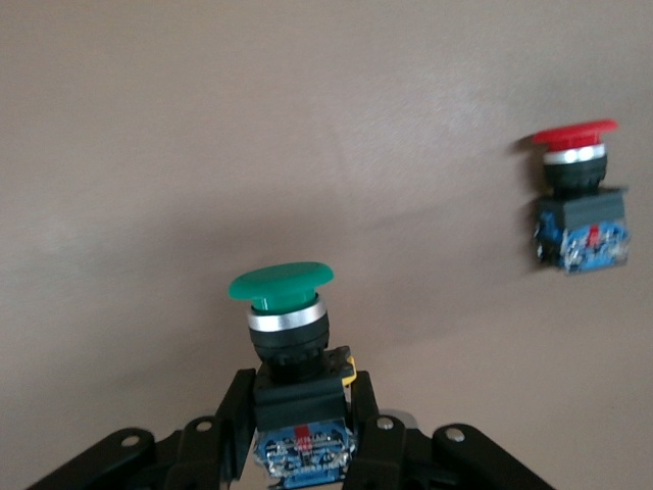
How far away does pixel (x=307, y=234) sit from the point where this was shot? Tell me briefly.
About 0.232m.
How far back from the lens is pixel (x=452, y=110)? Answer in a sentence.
The depth is 0.223m.
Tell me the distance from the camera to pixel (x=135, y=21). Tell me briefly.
Estimated at 0.211m.
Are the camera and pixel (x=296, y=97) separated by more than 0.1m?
yep
